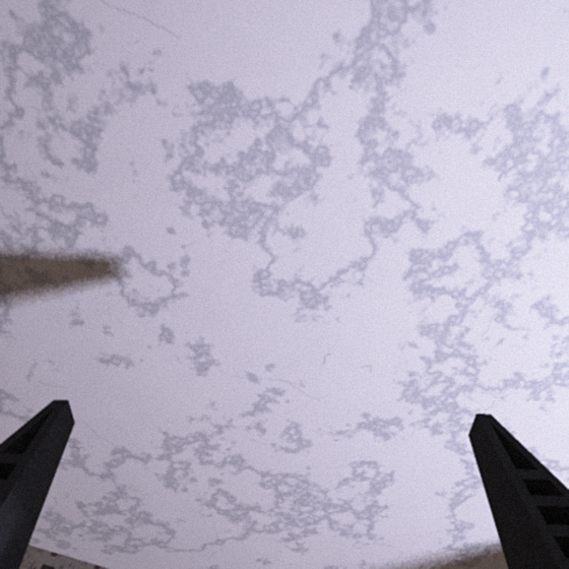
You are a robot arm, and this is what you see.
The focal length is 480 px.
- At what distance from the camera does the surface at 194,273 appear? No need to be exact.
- Its depth is about 21cm.
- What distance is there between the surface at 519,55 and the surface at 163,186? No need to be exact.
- That's roughly 14cm.
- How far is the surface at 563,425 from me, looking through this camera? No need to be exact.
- 27cm.
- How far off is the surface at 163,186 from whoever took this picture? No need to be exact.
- It's 19cm away.
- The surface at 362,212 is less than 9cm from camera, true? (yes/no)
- No
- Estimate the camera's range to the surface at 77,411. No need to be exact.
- The depth is 26cm.
